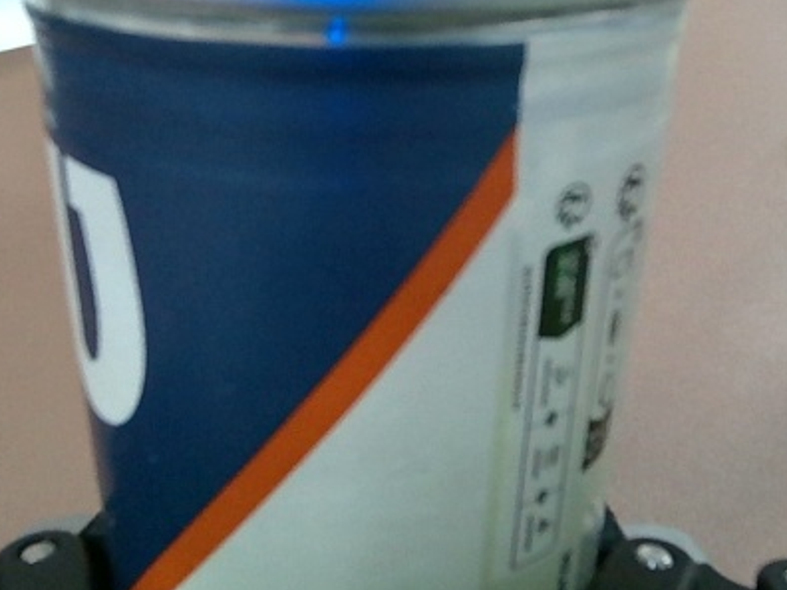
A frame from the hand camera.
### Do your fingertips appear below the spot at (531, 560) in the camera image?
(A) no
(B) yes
A

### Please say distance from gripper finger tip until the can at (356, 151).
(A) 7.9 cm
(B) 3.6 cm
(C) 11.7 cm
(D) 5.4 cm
C

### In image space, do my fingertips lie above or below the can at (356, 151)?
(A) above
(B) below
B

